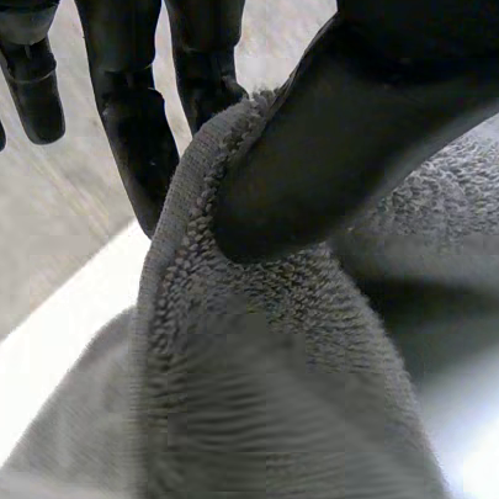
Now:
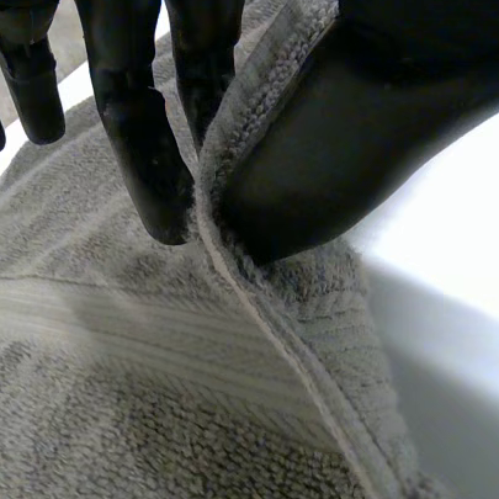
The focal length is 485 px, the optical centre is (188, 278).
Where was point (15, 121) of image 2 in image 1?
[64, 284]
